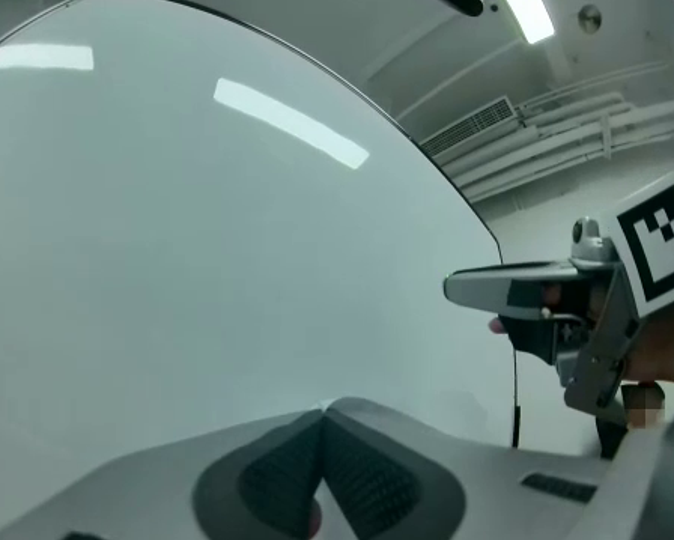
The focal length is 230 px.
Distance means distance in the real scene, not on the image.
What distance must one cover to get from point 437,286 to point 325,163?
0.219m

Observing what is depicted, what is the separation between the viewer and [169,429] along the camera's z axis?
86 millimetres

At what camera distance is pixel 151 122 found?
12.8 centimetres

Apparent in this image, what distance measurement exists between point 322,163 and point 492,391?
0.530 metres

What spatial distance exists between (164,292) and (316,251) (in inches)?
4.62

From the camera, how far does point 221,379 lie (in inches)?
4.50

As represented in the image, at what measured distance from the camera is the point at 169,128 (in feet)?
0.449

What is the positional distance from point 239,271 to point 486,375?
0.486m

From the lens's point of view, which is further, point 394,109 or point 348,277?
point 394,109

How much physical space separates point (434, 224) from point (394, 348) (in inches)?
9.65

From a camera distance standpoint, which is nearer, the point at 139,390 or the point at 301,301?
the point at 139,390

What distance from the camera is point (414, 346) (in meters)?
0.239

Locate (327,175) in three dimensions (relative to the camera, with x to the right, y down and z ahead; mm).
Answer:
(-9, -100, 233)

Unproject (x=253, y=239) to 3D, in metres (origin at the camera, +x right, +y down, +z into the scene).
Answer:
(-0.059, -0.022, 0.156)

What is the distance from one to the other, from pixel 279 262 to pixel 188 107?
6.23 inches

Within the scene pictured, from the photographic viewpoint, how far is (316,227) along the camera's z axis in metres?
0.198

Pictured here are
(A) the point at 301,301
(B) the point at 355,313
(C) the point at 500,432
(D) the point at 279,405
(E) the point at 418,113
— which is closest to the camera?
(D) the point at 279,405

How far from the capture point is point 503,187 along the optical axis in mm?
1693

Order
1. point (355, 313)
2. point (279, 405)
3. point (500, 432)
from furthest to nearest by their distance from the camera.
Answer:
point (500, 432) → point (355, 313) → point (279, 405)

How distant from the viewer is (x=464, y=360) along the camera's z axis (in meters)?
0.323

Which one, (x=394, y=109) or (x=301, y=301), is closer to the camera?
(x=301, y=301)

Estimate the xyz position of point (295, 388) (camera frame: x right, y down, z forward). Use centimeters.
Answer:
(-2.8, 8.2, 14.1)

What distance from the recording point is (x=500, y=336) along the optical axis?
50.6 centimetres
